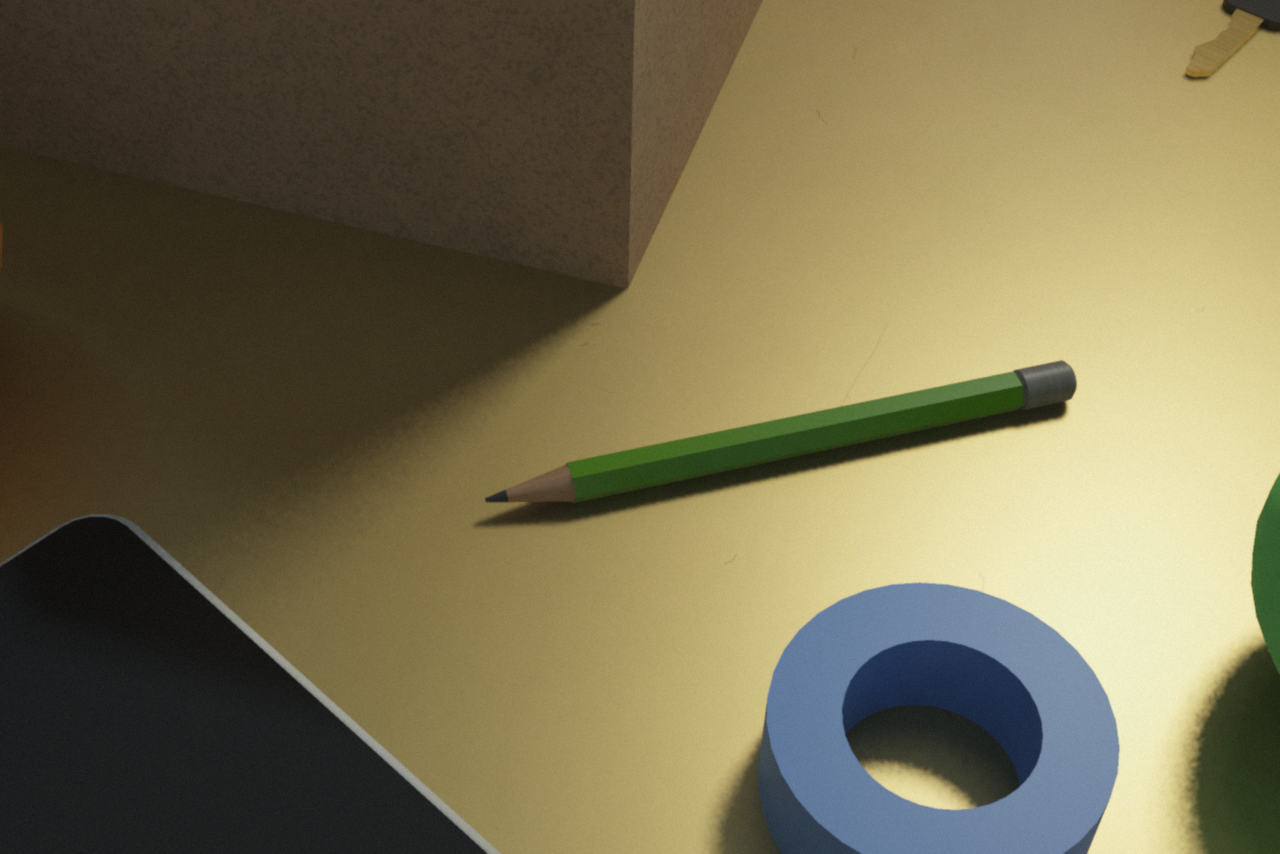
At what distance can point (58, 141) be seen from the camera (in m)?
0.397

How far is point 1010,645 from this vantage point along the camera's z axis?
29.1cm

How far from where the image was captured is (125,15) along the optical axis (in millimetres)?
364

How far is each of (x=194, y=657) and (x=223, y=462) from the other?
0.053 m

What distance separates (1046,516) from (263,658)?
0.148 metres

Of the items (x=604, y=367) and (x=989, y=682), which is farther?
(x=604, y=367)

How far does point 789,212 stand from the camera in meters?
0.394

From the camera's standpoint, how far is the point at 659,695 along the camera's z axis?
0.305 metres

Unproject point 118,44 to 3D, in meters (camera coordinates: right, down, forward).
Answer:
(-0.110, -0.081, 0.370)

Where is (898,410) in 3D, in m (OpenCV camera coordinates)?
(0.050, -0.003, 0.342)

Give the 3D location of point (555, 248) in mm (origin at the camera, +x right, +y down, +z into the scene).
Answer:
(-18, -38, 374)

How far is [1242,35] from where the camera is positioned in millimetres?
442

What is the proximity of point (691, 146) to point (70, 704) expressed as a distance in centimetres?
19.2

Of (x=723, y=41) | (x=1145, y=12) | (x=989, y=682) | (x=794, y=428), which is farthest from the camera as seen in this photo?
(x=1145, y=12)

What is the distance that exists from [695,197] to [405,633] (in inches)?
5.28

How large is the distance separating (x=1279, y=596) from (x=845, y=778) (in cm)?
7.5

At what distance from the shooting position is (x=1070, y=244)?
389 mm

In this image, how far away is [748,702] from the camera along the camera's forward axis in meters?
0.304

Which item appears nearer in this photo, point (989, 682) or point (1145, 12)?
point (989, 682)

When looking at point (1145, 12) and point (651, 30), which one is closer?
point (651, 30)

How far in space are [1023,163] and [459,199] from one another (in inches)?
5.25

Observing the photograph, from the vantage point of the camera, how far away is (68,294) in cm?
37.1

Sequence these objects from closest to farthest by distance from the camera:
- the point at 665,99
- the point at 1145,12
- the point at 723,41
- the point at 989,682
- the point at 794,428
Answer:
1. the point at 989,682
2. the point at 794,428
3. the point at 665,99
4. the point at 723,41
5. the point at 1145,12
